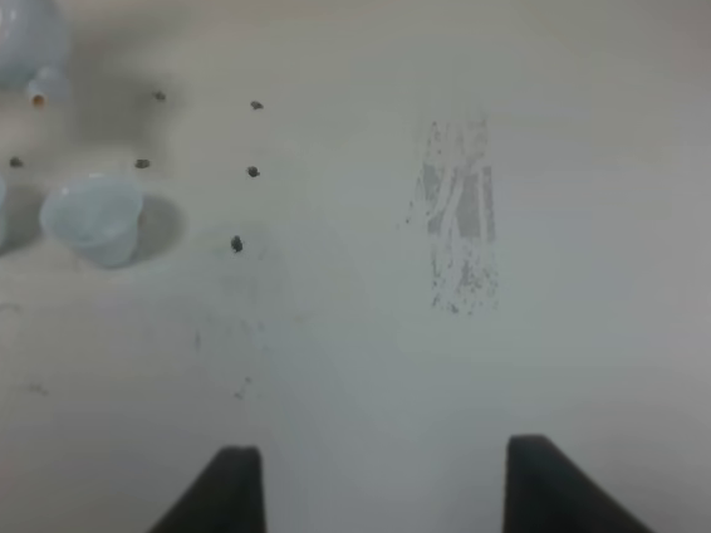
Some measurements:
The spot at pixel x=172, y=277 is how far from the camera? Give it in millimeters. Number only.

466

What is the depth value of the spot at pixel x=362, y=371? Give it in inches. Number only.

16.4

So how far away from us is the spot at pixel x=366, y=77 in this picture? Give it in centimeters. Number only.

58.9

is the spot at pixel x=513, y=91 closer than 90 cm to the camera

Yes

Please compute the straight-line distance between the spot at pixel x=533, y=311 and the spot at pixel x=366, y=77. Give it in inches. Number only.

9.7

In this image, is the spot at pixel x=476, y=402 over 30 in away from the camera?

No

